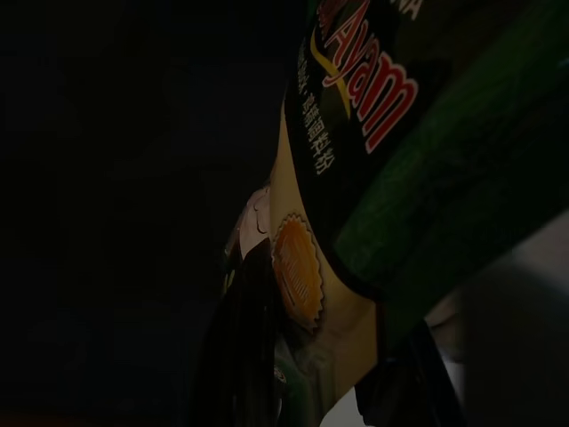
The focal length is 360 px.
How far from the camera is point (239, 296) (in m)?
0.075

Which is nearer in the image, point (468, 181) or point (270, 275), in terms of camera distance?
point (468, 181)

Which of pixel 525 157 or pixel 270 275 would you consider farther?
pixel 270 275

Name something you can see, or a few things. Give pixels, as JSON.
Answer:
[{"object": "glossy green-and-yellow packet", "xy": [356, 178]}]

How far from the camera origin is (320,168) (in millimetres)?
74

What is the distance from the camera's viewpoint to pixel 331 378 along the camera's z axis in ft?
0.250

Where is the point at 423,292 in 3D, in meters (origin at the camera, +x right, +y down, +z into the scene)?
(0.024, 0.014, 0.063)

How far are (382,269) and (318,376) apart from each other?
31 millimetres

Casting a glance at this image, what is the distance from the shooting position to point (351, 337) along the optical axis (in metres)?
0.070

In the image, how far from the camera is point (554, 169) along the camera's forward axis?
0.150 feet

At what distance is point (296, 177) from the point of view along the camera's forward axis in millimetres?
81

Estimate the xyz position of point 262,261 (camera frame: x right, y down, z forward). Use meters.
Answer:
(-0.006, 0.012, 0.085)

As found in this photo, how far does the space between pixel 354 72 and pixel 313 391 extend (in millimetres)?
70

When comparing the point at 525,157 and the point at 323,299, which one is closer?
the point at 525,157

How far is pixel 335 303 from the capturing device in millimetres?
69

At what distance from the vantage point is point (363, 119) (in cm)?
7.0

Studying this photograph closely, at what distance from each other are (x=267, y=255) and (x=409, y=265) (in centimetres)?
3.7
